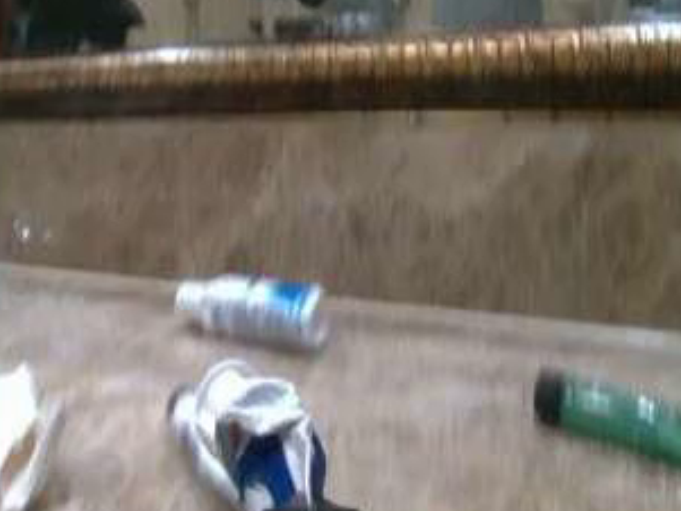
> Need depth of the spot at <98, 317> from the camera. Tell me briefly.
The depth at the spot at <98, 317> is 681 mm.
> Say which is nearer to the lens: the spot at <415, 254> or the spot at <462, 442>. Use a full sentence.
Of the spot at <415, 254> and the spot at <462, 442>, nearest the camera position is the spot at <462, 442>.
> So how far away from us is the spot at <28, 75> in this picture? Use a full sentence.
From the viewpoint of this photo, the spot at <28, 75> is 757 mm away.
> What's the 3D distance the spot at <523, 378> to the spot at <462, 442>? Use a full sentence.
The distance of the spot at <523, 378> from the spot at <462, 442> is about 90 mm.
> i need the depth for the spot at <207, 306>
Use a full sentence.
The distance between the lens and the spot at <207, 306> is 620 mm.
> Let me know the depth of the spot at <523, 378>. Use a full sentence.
Relative to the camera, the spot at <523, 378> sits at a depth of 540 mm.
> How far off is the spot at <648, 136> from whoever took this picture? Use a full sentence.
Seen from the camera, the spot at <648, 136> lies at a depth of 572 mm.
